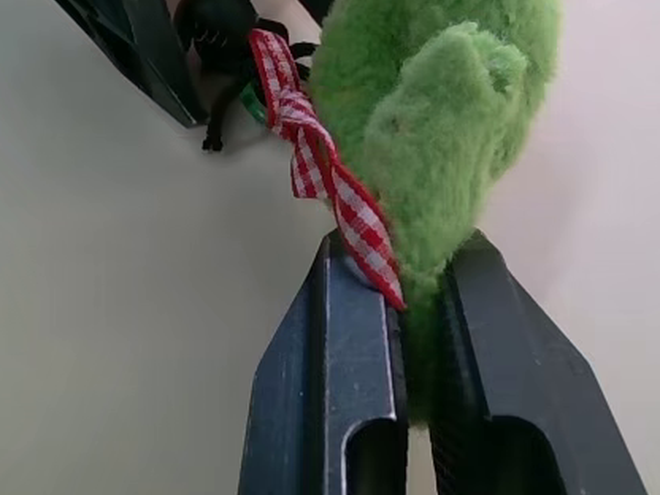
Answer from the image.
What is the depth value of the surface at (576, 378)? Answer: That's 0.063 meters.
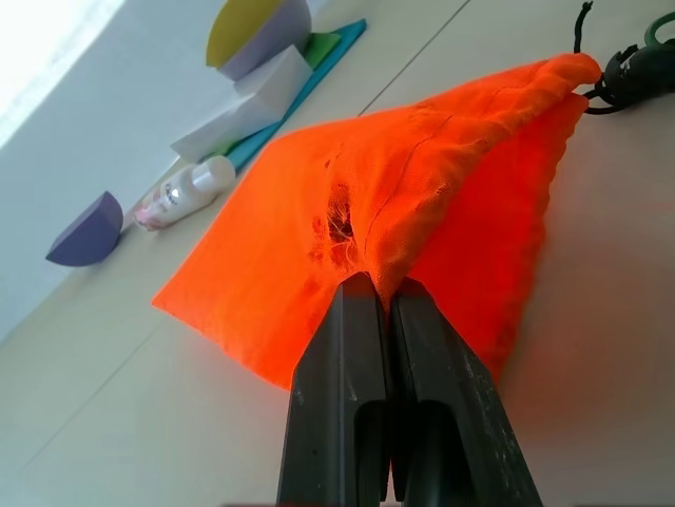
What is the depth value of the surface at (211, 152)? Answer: That's 0.511 meters.
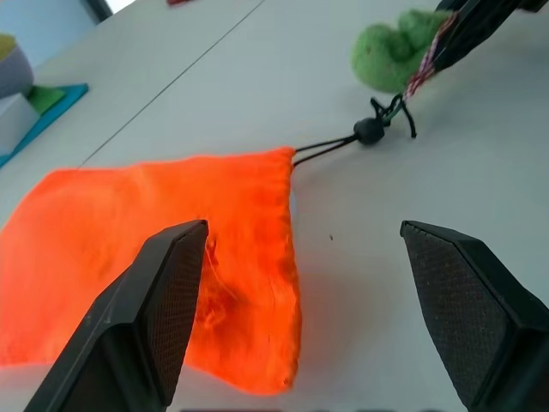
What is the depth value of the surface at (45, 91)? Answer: That's 0.476 meters.
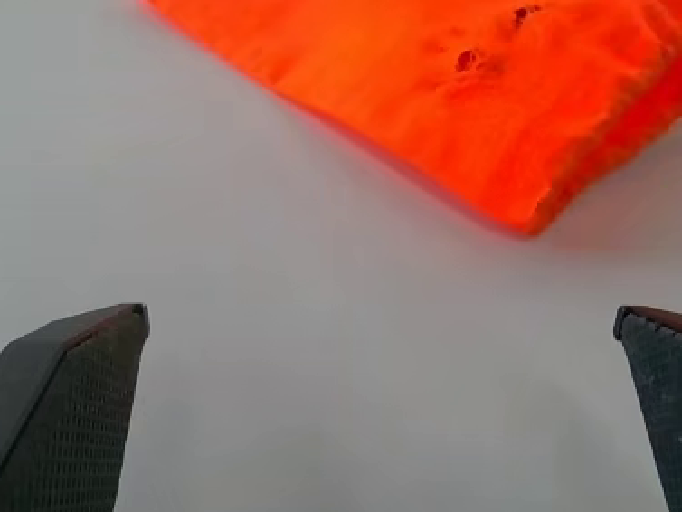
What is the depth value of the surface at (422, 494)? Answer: That's 0.125 meters.
